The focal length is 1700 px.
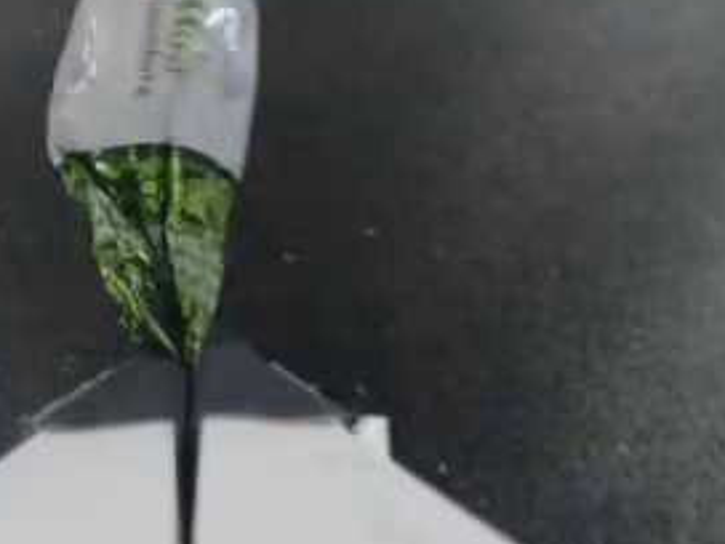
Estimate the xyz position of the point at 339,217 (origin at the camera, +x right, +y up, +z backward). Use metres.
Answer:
(-0.005, 0.012, -0.394)

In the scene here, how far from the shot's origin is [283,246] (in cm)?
39.0

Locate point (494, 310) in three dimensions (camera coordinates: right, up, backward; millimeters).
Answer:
(29, -9, -384)

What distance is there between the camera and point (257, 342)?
0.378m

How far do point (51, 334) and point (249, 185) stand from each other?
0.192ft

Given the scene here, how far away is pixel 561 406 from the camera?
0.373m

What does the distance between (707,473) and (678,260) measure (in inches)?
2.03

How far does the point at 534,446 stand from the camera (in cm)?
36.8

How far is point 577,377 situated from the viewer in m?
0.376

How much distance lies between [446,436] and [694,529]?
55 millimetres

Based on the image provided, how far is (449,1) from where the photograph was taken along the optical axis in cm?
42.6

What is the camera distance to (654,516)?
14.20 inches

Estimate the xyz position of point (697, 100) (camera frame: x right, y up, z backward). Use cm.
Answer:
(7.8, 4.0, -41.3)

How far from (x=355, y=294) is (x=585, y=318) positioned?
0.166 ft

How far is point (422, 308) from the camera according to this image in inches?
15.09

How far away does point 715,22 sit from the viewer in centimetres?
42.4

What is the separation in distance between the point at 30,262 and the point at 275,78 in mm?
75

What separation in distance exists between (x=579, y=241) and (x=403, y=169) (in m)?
0.044
